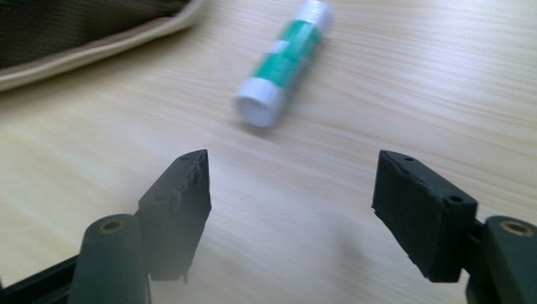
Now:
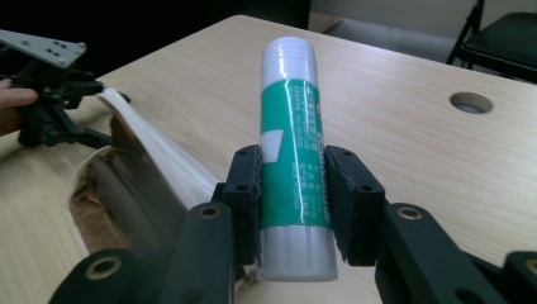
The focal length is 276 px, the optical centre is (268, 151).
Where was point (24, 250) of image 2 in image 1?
out of view
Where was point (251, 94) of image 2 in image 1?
out of view
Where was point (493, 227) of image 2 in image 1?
[375, 22]
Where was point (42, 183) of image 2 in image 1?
out of view
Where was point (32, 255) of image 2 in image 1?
out of view
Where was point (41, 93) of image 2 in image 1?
out of view
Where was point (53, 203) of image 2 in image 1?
out of view
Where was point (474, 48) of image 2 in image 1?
out of view
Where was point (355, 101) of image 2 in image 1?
out of view
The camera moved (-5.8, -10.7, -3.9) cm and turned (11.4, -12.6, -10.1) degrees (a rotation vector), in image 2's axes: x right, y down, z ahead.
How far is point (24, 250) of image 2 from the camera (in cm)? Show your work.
Same point in image 1: out of view, so can't triangulate
Estimated depth ≈ 27.6 cm
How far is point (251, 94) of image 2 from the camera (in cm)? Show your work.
Same point in image 1: out of view, so can't triangulate
Estimated depth ≈ 43.3 cm
